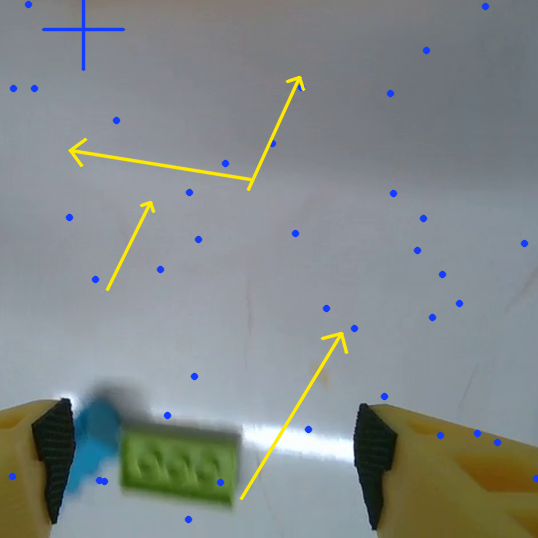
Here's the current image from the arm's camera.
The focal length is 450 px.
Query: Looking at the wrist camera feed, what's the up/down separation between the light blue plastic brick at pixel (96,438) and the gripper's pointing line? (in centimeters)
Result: down: 10.8
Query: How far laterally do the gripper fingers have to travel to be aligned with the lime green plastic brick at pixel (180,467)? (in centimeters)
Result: left: 1.7
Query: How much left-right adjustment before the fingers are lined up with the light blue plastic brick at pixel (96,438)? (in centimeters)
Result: left: 5.9
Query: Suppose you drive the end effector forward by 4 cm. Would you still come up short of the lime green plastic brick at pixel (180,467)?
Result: yep
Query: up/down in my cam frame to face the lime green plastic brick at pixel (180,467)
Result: down
